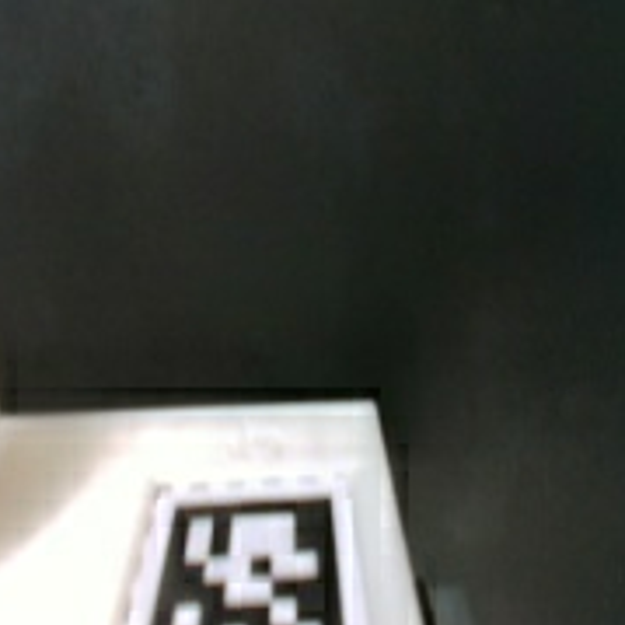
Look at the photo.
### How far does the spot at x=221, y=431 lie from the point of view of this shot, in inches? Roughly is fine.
3 in.

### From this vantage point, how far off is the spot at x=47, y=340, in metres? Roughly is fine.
Its depth is about 0.10 m.

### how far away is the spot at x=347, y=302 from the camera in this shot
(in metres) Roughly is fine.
It's about 0.10 m away.

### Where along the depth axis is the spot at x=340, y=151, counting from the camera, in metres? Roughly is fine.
About 0.09 m from the camera.

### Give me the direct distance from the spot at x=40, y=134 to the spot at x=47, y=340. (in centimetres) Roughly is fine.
The distance is about 2 cm.

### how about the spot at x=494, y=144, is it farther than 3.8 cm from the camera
Yes.

